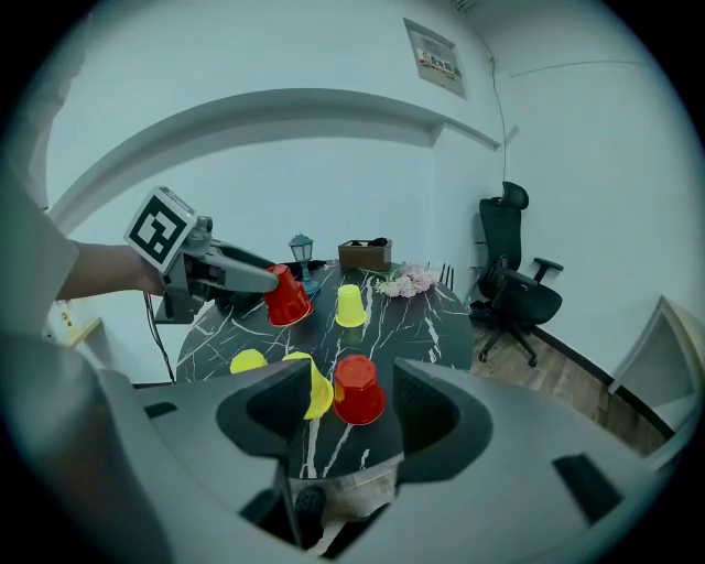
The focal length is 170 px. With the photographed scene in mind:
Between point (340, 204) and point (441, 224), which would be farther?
point (441, 224)

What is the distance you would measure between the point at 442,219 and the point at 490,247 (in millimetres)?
386

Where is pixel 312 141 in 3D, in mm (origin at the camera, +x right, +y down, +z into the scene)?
(-184, -652, 632)

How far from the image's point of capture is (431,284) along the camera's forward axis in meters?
0.506

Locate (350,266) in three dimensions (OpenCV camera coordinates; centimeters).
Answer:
(-0.3, -6.2, 70.1)

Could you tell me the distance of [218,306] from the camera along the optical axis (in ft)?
1.581

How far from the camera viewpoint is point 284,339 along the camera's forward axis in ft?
1.112

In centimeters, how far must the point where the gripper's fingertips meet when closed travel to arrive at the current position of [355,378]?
8.5

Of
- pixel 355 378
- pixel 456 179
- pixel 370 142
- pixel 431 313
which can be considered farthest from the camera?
pixel 456 179

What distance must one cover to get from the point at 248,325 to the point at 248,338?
0.059 m

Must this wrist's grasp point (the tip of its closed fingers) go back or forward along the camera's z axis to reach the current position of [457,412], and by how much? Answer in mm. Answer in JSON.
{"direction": "back", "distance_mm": 62}

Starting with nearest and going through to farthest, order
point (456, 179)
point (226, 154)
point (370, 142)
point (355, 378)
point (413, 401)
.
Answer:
1. point (413, 401)
2. point (355, 378)
3. point (226, 154)
4. point (370, 142)
5. point (456, 179)

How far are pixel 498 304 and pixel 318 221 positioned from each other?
116.9 centimetres

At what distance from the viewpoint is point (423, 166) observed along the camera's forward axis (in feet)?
2.797

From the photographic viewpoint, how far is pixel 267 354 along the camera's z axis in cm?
30.0

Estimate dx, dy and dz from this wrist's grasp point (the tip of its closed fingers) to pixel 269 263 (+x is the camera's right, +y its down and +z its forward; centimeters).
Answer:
(-12.7, -8.0, 14.7)

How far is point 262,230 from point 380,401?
0.802 m

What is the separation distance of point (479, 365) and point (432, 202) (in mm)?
1135

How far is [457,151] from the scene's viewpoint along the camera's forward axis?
773mm

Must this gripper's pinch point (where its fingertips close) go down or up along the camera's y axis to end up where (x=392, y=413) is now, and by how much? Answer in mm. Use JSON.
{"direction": "down", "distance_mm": 129}

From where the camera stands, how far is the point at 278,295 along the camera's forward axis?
0.223 m

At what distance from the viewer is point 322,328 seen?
1.204ft

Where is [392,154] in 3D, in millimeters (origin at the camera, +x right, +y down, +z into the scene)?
(227, -696, 774)

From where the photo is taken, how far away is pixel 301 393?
80 millimetres

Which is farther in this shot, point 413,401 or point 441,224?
point 441,224

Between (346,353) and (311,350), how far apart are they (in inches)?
2.77

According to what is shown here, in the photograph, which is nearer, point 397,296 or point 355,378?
point 355,378
